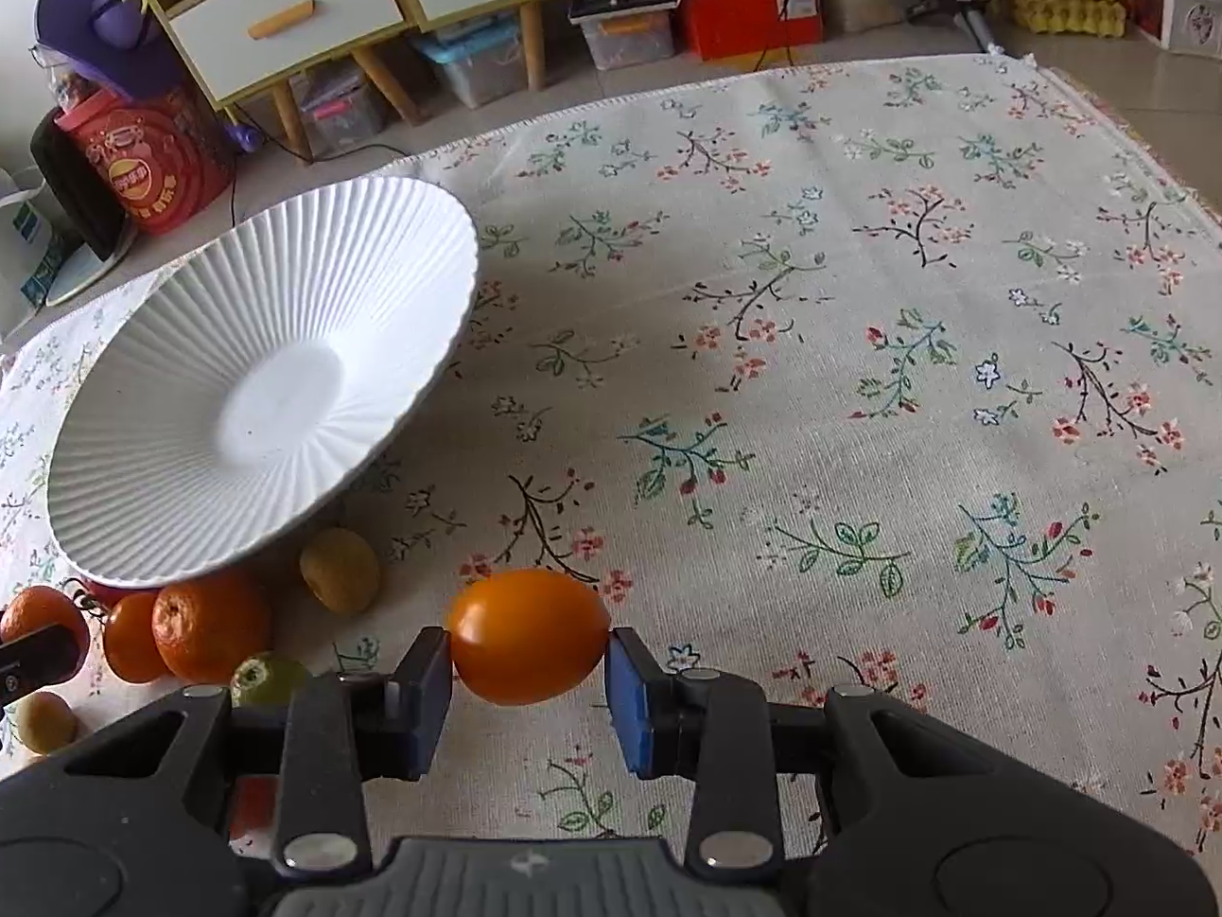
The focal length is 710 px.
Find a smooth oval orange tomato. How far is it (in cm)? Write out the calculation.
Position in the image: (530, 634)
Edge pixels: (515, 569), (544, 700)
Span in the image = sqrt((544 - 515)^2 + (700 - 569)^2) = 134 px
Actual span: about 2.7 cm
Distance = focal length * actual span / span in the image = 710 * 2.7 / 134 = 14.3 cm
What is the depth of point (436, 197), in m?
0.265
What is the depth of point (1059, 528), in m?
0.163
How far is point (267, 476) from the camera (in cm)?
24.7
